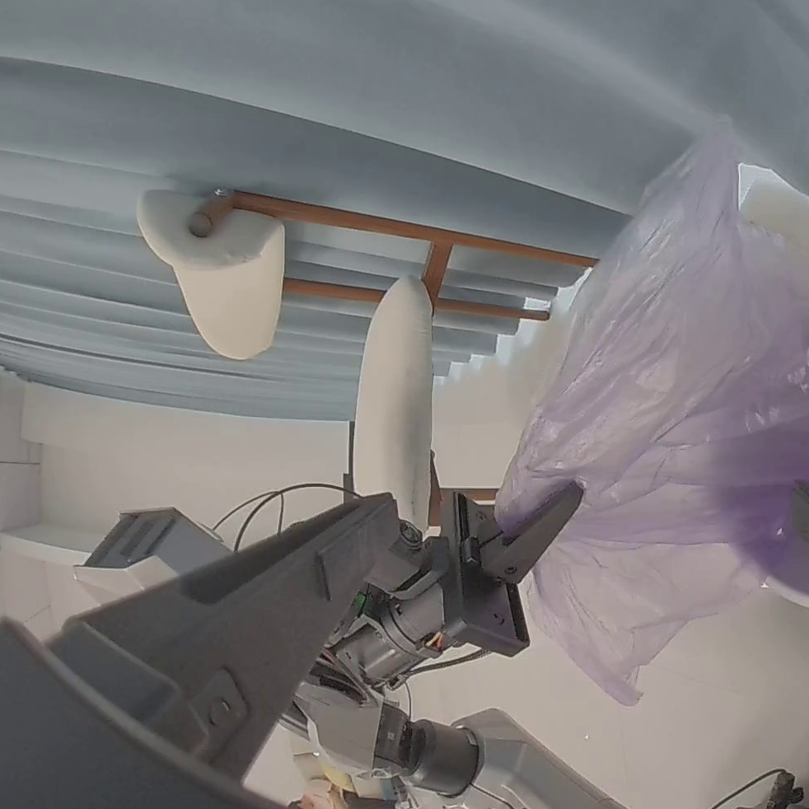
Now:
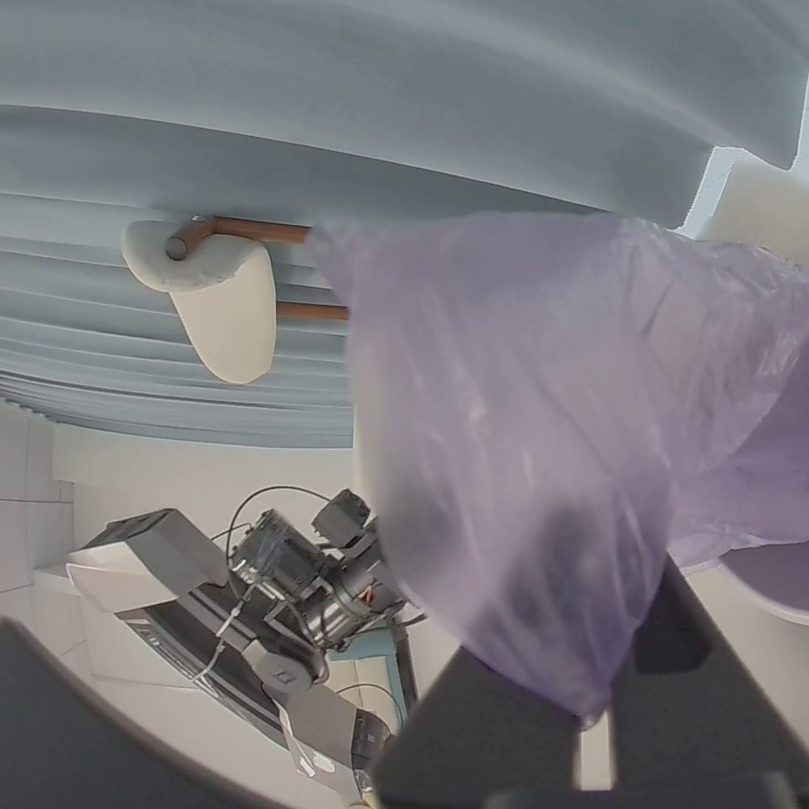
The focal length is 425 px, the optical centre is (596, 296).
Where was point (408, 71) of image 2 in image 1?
[460, 63]
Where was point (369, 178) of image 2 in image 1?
[398, 163]
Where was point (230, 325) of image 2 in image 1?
[237, 300]
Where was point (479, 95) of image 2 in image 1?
[528, 94]
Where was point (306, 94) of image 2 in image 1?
[354, 76]
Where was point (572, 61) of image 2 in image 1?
[639, 80]
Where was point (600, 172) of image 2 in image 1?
[632, 179]
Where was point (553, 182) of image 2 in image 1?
[587, 185]
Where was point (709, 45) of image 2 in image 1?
[759, 74]
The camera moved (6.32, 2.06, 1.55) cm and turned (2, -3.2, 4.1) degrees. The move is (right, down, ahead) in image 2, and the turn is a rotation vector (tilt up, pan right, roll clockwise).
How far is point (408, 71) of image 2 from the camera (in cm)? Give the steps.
In image 1: (460, 63)
Lens distortion: too large to triangulate
Depth ~ 38.8 cm
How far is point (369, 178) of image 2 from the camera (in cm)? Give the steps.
In image 1: (398, 163)
Lens distortion: too large to triangulate
Depth ~ 53.0 cm
